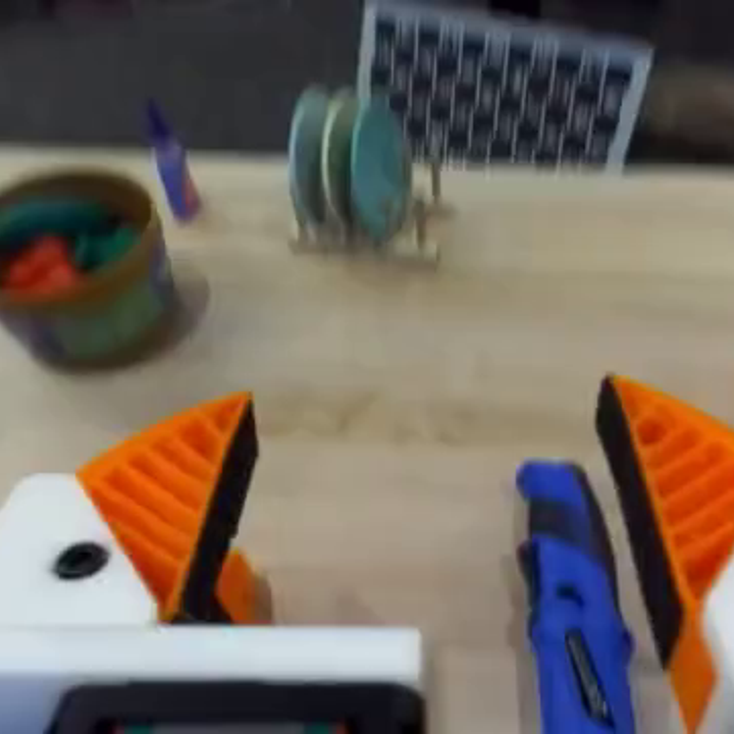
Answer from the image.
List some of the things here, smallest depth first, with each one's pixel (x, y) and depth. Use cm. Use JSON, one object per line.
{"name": "blue utility knife", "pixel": [578, 635], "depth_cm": 39.0}
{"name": "green plate", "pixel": [335, 151], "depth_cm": 57.1}
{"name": "green plate", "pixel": [306, 129], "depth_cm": 57.2}
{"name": "green plate", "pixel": [380, 178], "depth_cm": 58.3}
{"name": "purple glue bottle", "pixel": [170, 158], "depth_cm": 62.4}
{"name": "black and white checkerboard", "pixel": [472, 88], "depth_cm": 62.4}

